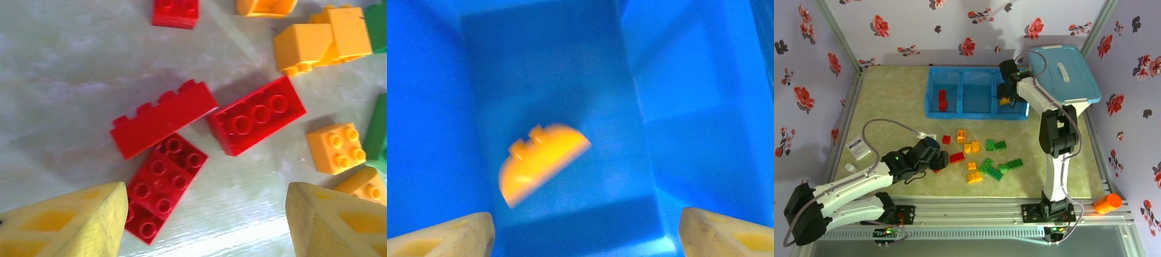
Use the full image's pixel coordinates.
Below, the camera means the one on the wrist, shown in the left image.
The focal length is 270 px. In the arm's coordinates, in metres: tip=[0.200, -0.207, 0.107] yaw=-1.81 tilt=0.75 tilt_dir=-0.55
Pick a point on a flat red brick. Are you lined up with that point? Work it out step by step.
Flat red brick: at (159, 187)
Where the gripper would land if lowered straight down: (173, 165)
Gap right in the picture ~ -0.007 m
Gap up in the picture ~ -0.013 m
Picture right, in the arm's axes = (cos(yaw), sin(yaw)) = (cos(-1.81), sin(-1.81)) = (-0.237, -0.972)
Picture up, in the arm's axes = (-sin(yaw), cos(yaw)) = (0.972, -0.237)
Move = gap right * picture right + gap up * picture up = -0.007 * (-0.237, -0.972) + (-0.013) * (0.972, -0.237) = (-0.011, 0.010) m
Target = tip + move = (0.200, -0.207) + (-0.011, 0.010) = (0.189, -0.197) m
Length of the move = sqrt((-0.011)**2 + 0.010**2) = 0.015 m
Lined up (within 0.02 m)? 0.015 < 0.02, so yes
